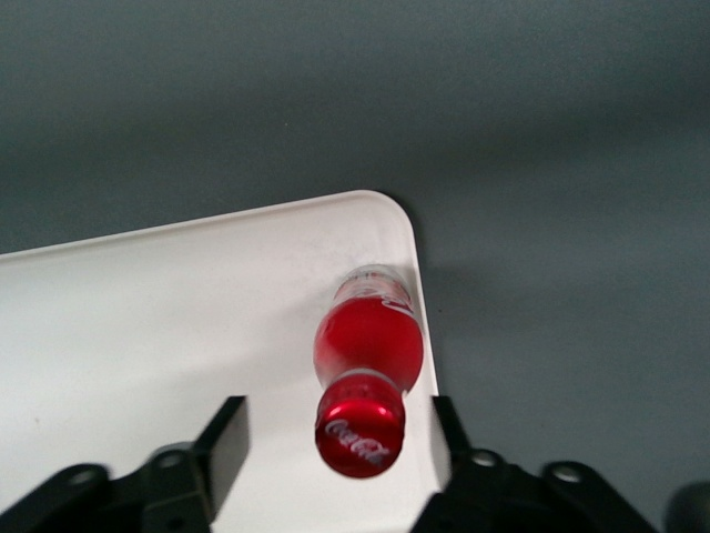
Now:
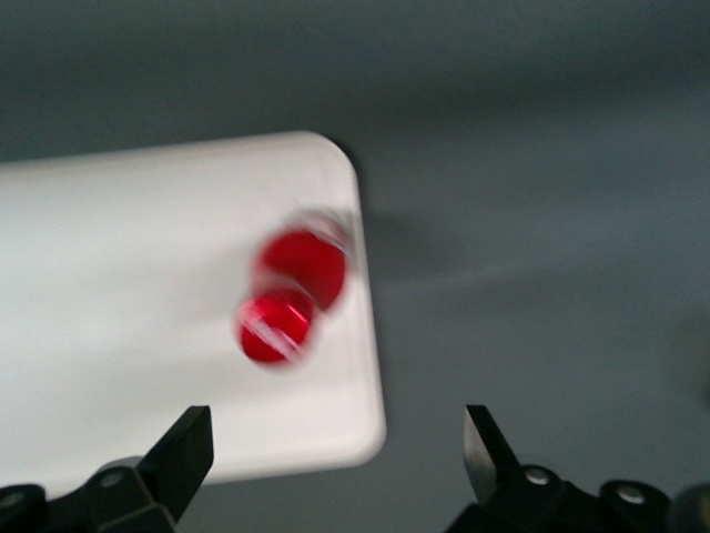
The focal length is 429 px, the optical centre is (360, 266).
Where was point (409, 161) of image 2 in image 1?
[468, 211]
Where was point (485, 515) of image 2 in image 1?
on the gripper
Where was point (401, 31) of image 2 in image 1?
[451, 82]
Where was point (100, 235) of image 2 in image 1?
[157, 306]
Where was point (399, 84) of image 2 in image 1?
[453, 135]
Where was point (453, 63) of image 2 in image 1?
[507, 109]
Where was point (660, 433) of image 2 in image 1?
out of view
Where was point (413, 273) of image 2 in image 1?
[478, 328]
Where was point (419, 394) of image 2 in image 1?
hidden
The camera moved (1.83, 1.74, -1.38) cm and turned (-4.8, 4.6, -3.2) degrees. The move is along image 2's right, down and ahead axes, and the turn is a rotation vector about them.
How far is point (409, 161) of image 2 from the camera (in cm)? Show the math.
In image 1: (468, 211)
Lens distortion: small
With the camera's turn undone = (468, 211) rotated by (4.8, -4.6, 3.2) degrees = (437, 180)
Parallax in x = 437 - 409 = 28 px
Pixels from centre = 437 - 360 = 77 px
Depth = (focal length · move right - pixels from centre · move ahead) / parallax = (429 · 1.83 - 77 · (-1.38)) / 28 = (785.07 - (-106.26)) / 28 = 891.33 / 28 = 31.8 cm
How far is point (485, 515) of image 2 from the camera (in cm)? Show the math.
In image 1: it moves with the camera, so can't triangulate
Depth ≈ 7.6 cm
